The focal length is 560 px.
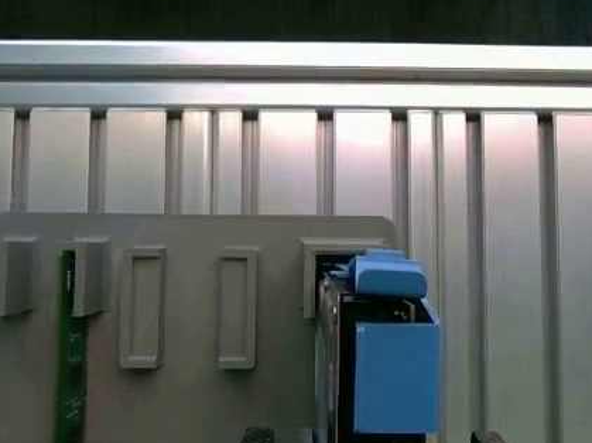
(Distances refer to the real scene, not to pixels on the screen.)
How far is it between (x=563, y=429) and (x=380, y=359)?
20.8 cm

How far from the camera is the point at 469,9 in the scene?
1101 millimetres

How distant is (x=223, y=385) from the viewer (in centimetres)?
28.2

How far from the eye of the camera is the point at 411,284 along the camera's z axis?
0.421 feet

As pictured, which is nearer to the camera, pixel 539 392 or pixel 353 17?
pixel 539 392

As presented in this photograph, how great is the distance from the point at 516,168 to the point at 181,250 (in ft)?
0.59

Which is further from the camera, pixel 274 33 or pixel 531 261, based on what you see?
pixel 274 33

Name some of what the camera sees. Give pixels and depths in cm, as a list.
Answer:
- blue rail [396, 377]: 13.2 cm
- green memory stick [68, 359]: 26.6 cm

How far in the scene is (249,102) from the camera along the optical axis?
0.969 feet

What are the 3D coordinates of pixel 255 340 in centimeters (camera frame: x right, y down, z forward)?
(-2.0, 5.8, 27.7)

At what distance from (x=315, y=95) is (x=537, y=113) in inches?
4.77

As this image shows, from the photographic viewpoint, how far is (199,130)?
296mm

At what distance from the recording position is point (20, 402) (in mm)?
285

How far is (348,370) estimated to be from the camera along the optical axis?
135mm

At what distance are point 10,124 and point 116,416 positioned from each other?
15.9 centimetres

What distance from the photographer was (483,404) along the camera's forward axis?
0.29 metres

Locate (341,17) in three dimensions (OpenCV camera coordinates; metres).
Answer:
(0.091, -0.407, 1.101)
